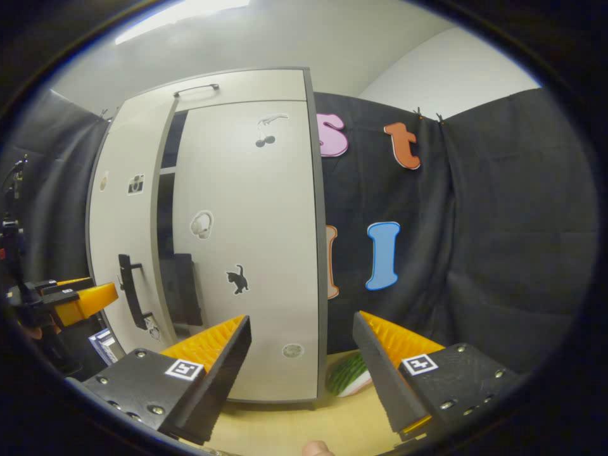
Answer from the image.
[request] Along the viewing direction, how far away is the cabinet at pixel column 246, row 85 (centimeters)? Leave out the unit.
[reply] 33.7
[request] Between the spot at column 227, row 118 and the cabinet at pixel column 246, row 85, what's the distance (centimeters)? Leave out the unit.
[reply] 12.2
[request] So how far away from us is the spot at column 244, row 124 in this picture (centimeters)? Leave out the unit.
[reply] 33.0
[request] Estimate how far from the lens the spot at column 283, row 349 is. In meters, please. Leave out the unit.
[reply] 0.320
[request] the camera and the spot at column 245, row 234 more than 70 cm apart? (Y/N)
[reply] N
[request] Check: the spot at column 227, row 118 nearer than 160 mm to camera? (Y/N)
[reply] N
